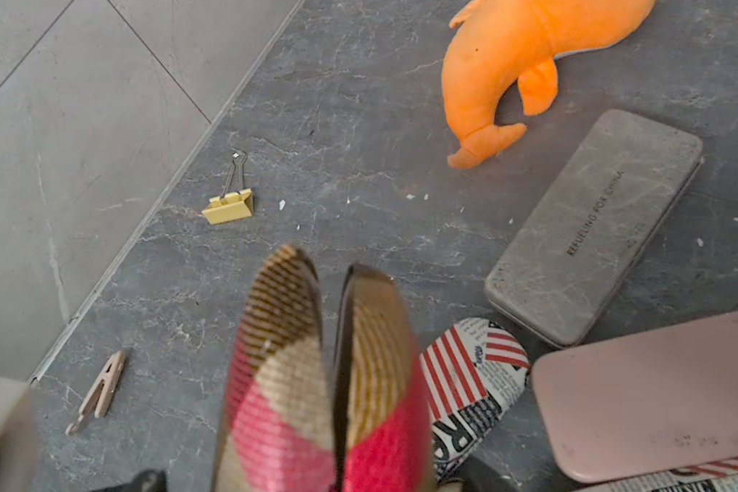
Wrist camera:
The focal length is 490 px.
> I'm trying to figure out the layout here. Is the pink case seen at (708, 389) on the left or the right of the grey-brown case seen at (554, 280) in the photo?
right
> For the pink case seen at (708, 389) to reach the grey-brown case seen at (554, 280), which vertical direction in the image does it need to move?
up
